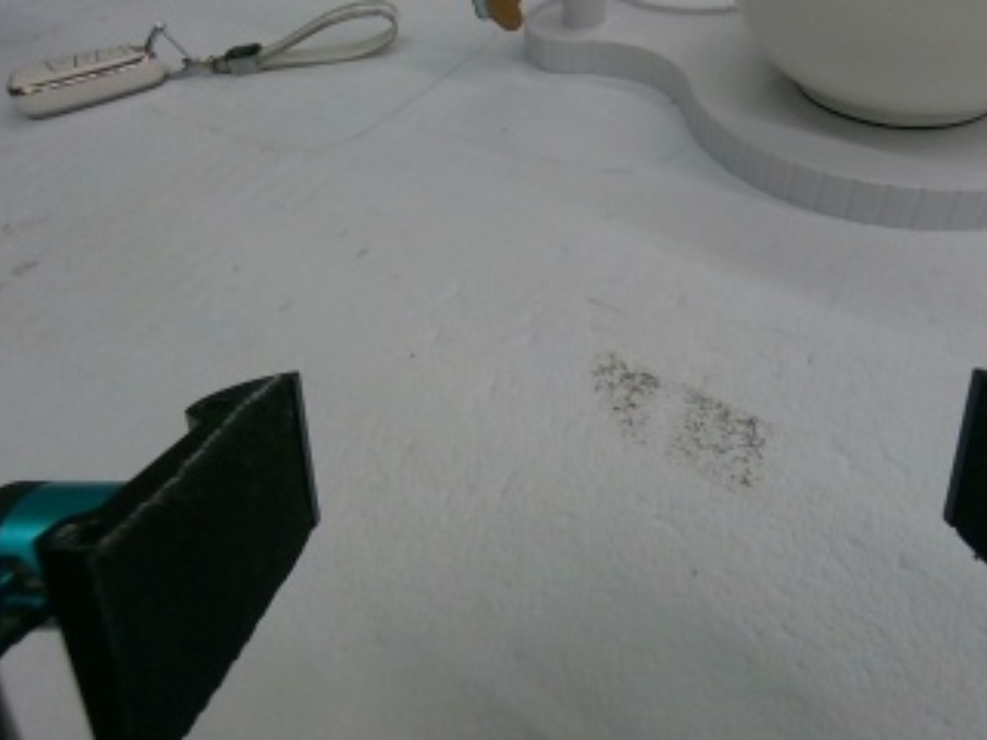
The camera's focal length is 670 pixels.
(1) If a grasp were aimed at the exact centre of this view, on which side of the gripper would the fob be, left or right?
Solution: left
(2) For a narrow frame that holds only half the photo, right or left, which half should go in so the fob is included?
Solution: left
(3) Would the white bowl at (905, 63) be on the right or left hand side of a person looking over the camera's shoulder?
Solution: right
